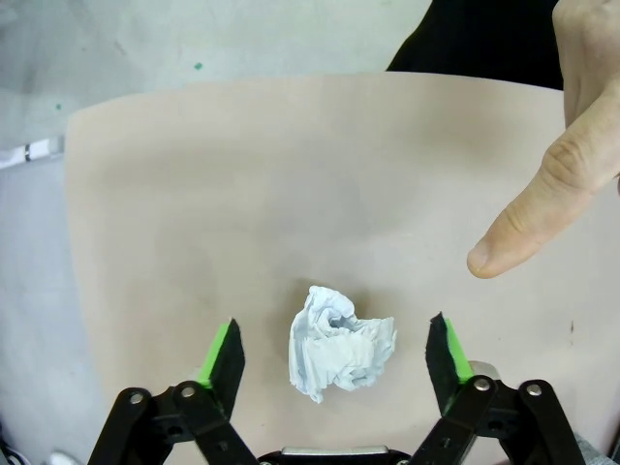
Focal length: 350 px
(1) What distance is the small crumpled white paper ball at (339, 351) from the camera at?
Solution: 15.3 centimetres
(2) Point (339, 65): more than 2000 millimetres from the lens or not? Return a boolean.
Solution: False
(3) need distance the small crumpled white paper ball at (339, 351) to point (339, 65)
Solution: 109.2 centimetres
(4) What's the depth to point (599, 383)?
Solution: 21.2 centimetres
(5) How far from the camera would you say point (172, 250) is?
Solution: 17.2 centimetres
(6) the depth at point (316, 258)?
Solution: 17.9 centimetres
